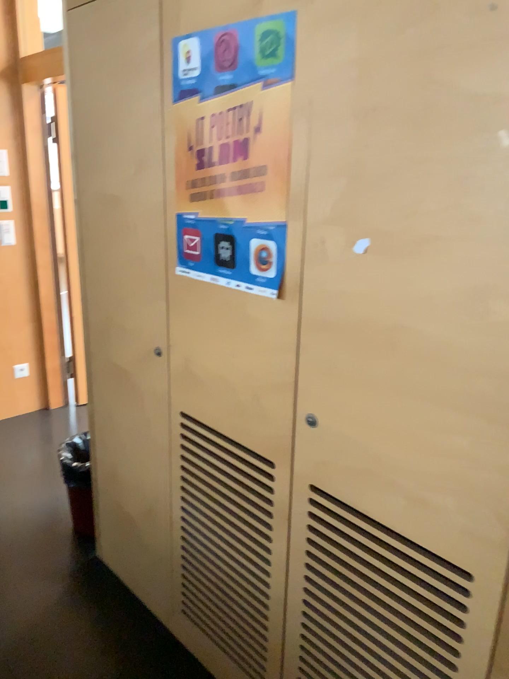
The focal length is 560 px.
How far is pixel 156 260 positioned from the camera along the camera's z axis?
1.65m

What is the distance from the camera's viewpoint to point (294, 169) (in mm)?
1206

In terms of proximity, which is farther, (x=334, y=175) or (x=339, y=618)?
(x=339, y=618)

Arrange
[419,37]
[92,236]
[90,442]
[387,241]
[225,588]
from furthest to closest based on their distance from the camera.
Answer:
[90,442], [92,236], [225,588], [387,241], [419,37]

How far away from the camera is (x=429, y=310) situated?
1022 millimetres

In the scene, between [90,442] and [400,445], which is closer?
[400,445]

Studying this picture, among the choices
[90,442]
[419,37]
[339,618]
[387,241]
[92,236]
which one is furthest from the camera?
[90,442]

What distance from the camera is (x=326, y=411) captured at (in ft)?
4.15

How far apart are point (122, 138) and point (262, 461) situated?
1033 millimetres

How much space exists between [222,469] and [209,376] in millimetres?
272

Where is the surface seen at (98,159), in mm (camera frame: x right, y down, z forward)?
(-500, -556, 1817)

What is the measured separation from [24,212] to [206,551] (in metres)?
2.53

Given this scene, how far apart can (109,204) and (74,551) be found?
1.48m

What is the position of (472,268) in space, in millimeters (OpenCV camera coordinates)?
(367, -108, 949)

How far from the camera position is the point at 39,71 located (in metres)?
3.14

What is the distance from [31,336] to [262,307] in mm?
2715

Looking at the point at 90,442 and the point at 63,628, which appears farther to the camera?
the point at 90,442

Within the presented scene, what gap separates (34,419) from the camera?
3.64 m

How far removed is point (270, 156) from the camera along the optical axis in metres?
1.25

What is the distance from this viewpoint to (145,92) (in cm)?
156

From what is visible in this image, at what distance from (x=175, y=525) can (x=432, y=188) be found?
4.58ft

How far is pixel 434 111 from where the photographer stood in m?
0.95

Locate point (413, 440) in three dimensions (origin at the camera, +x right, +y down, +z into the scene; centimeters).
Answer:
(31, 21, 110)
